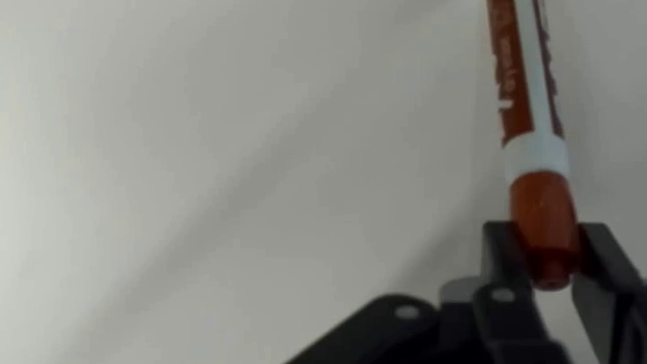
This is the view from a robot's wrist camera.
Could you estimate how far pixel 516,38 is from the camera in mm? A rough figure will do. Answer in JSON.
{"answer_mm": 199}
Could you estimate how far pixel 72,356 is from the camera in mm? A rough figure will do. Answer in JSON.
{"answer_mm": 198}
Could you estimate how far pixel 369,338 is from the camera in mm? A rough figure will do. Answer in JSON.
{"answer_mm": 111}
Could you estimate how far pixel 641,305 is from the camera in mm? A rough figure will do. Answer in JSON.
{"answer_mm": 118}
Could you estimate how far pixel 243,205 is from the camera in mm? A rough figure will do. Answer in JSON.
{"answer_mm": 206}
